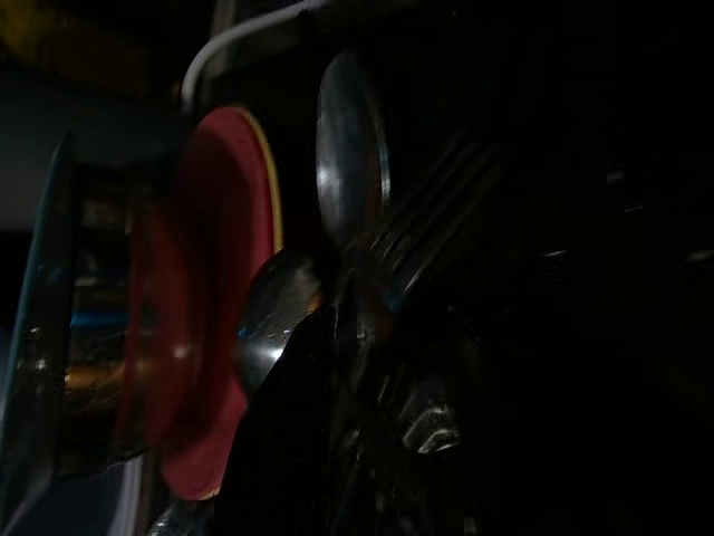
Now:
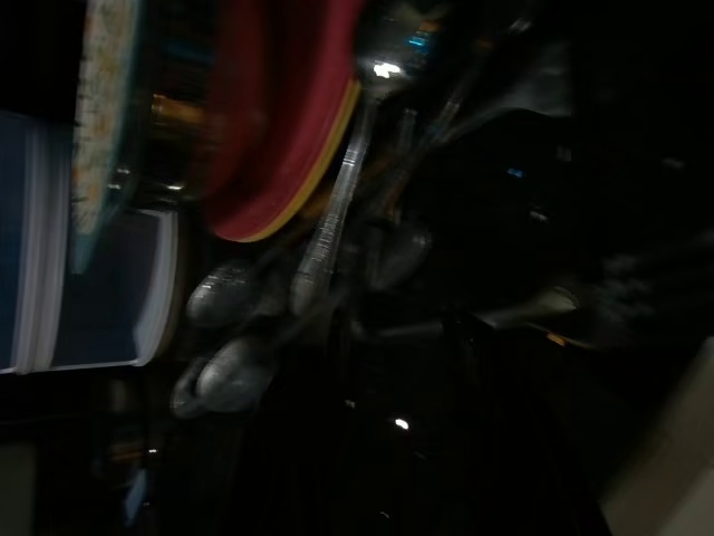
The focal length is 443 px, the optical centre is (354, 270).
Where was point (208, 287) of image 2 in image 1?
[162, 524]
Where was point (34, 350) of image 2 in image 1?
out of view
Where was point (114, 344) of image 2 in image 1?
out of view
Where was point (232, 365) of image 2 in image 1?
out of view
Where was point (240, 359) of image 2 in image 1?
out of view
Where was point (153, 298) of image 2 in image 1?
[125, 504]
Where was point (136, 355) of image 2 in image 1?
out of view
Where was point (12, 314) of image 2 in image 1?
out of view
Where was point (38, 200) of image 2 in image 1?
out of view
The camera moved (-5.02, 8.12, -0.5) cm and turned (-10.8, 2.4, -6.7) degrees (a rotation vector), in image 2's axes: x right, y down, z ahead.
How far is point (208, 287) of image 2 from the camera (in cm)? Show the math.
Same point in image 1: (162, 524)
Lens distortion: small
Corrected for the turn = (162, 524) rotated by (10.8, -2.4, 6.7) degrees = (134, 404)
Parallax in y = 404 - 287 = 117 px
Pixels from centre = 404 - 270 = 134 px
Depth = (focal length * move down - pixels from centre * move ahead) / parallax = (443 * 8.12 - 134 * (-0.5)) / 117 = (3597.16 - (-67)) / 117 = 3664.16 / 117 = 31.3 cm
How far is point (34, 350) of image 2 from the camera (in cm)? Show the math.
Same point in image 1: out of view, so can't triangulate
Depth by eye ~ 38.4 cm
